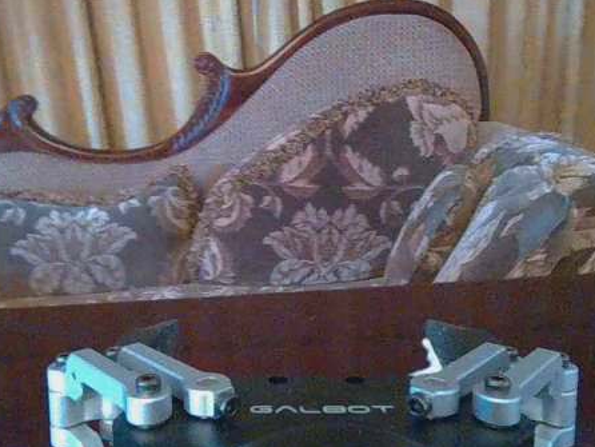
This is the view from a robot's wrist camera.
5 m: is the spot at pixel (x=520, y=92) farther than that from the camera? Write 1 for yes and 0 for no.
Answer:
0
